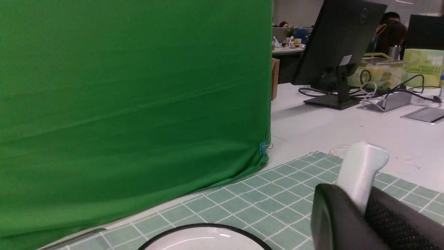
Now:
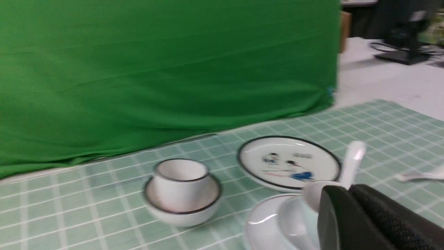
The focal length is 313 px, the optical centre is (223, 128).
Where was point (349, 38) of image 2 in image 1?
[278, 84]
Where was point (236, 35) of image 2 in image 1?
[127, 85]
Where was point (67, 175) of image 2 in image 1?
out of view
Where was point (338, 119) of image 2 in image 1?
[274, 184]
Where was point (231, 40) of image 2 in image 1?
[120, 91]
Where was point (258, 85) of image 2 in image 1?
[166, 149]
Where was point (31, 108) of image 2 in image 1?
out of view
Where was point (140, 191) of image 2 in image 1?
out of view
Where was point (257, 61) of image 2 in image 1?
[163, 118]
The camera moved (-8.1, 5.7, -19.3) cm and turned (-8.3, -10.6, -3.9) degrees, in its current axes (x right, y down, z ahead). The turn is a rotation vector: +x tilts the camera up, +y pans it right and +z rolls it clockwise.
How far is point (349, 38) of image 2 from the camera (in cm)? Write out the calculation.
Match in image 1: (278, 84)
Lens distortion: small
Corrected for the turn = (278, 84) rotated by (8.3, 10.6, 3.9) degrees = (348, 39)
Shift in x = 348 - 349 = -1 px, too small to triangulate
Depth ≈ 181.6 cm
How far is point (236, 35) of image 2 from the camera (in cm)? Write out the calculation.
Match in image 1: (127, 85)
Lens distortion: small
Corrected for the turn = (127, 85) rotated by (8.3, 10.6, 3.9) degrees = (190, 35)
Shift in x = 190 - 236 = -46 px
Pixels from centre = 190 - 223 = -33 px
Depth = (focal length × move right - pixels from centre × move ahead) / shift = (313 × (-8.1) - (-33) × (-19.3)) / (-46) = (-2535.3 - 636.9) / (-46) = -3172.2 / (-46) = 69.0 cm
